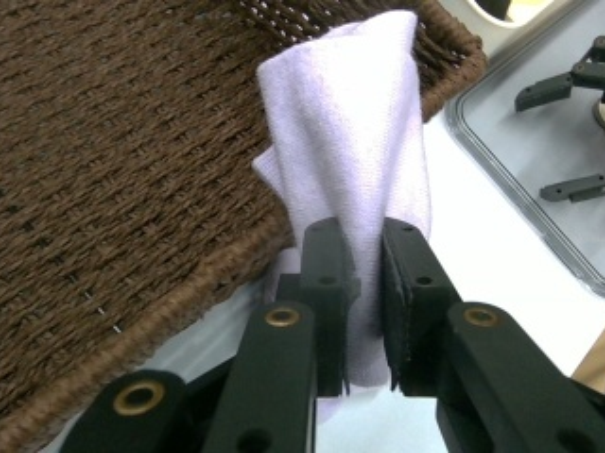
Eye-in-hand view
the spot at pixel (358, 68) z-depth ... 10.6 centimetres.
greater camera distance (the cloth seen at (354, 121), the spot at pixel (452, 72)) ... The spot at pixel (452, 72).
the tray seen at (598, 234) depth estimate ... 30.7 centimetres.
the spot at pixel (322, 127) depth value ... 10.5 centimetres.
